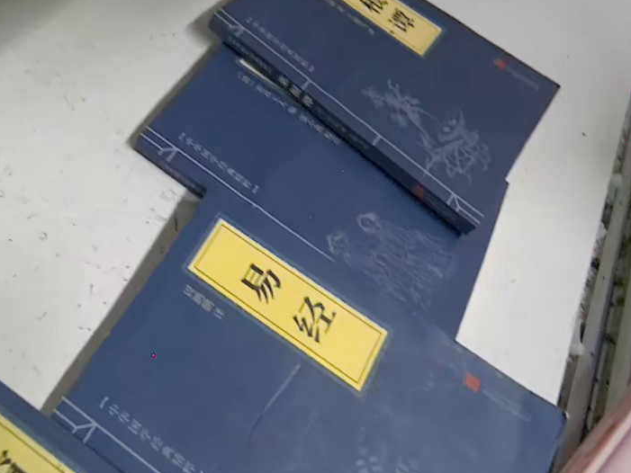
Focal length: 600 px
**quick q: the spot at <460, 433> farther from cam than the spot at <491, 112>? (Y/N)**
N

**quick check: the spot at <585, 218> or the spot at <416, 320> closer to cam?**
the spot at <416, 320>

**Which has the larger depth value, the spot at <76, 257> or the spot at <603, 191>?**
the spot at <603, 191>

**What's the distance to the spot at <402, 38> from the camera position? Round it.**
41 centimetres

